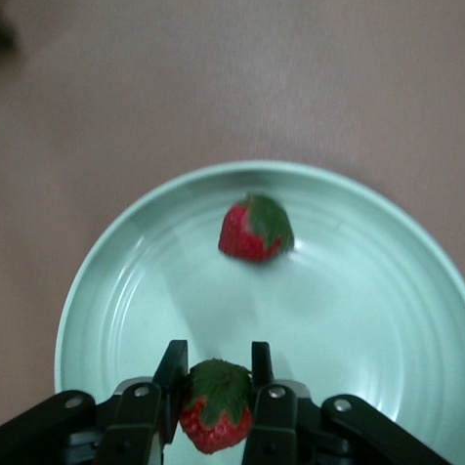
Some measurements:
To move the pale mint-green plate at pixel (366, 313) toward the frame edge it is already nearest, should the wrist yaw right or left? left
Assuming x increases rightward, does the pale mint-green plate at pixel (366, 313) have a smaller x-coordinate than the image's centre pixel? no
